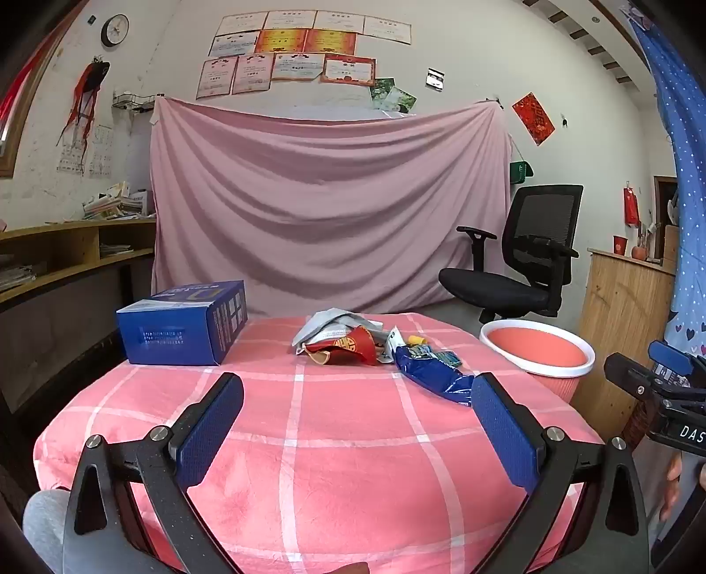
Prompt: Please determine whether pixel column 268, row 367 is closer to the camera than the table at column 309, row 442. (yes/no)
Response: No

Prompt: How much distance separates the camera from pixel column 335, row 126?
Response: Pixel column 335, row 126 appears at a camera distance of 106.2cm.

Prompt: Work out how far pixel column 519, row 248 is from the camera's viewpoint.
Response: Measured from the camera, pixel column 519, row 248 is 113.5cm away.

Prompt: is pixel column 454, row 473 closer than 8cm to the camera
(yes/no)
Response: No

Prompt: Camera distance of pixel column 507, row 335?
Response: The depth of pixel column 507, row 335 is 58.5cm.

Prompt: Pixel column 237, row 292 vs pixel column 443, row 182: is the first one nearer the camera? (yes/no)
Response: Yes

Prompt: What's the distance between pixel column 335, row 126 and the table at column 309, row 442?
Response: The straight-line distance between pixel column 335, row 126 and the table at column 309, row 442 is 125.3cm.

